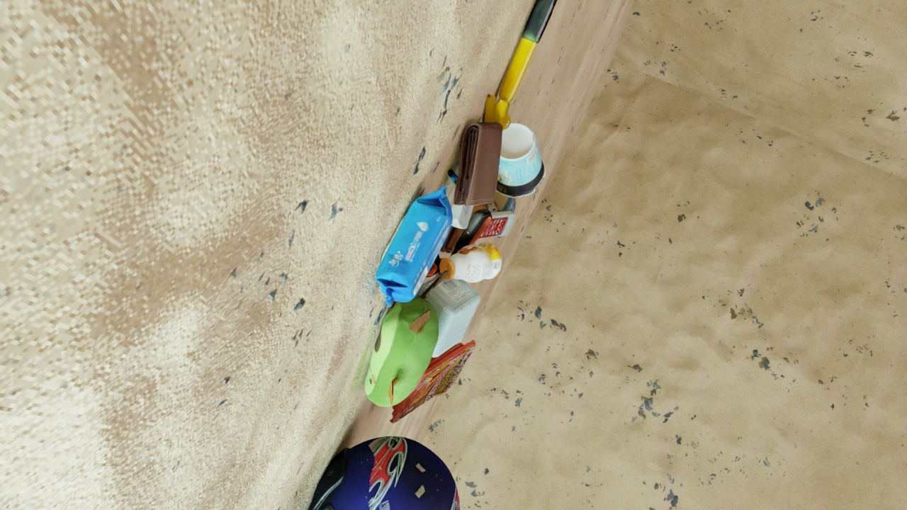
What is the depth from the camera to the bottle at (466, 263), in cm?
107.5
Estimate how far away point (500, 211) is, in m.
1.42
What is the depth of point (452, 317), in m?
1.05
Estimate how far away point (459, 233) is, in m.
1.16
